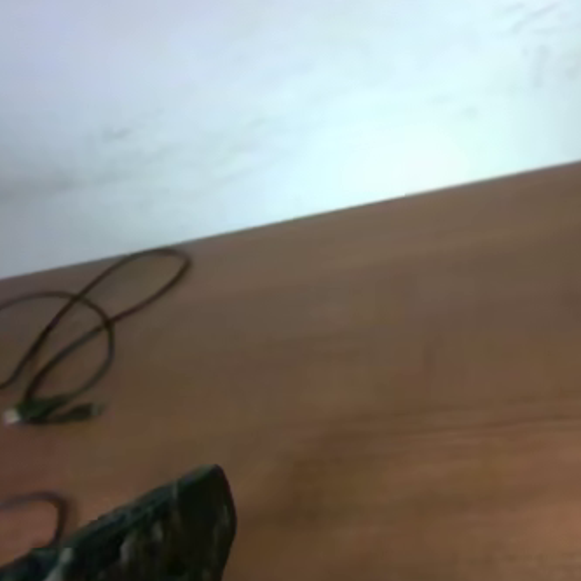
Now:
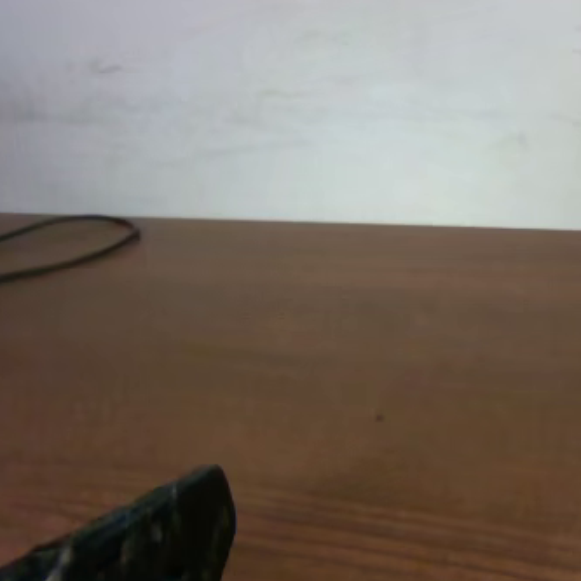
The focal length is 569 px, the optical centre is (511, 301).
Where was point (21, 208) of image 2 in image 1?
[81, 258]
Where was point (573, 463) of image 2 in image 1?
[564, 356]
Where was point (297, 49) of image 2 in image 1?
[272, 81]
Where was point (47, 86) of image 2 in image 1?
[74, 157]
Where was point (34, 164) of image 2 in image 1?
[81, 221]
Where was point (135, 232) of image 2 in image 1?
[186, 259]
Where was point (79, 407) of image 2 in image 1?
[230, 400]
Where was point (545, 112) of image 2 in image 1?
[486, 84]
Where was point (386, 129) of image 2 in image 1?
[362, 127]
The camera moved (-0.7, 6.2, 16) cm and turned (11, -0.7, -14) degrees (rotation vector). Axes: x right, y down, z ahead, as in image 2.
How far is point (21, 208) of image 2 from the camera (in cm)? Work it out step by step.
Match in image 1: (81, 258)
Lens distortion: too large to triangulate
Depth ≈ 70.6 cm
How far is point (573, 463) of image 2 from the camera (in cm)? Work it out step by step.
Match in image 1: (564, 356)
Lens distortion: small
With the camera's turn undone = (564, 356) rotated by (-11, 0.7, 14) degrees = (544, 482)
Shift in x = 544 − 573 = -29 px
Pixels from centre = 544 − 511 = 33 px
Depth = (focal length × move right − pixels from centre × move ahead) / shift = (569 × (-0.7) − 33 × 16) / (-29) = (-398.3 − 528) / (-29) = -926.3 / (-29) = 31.9 cm
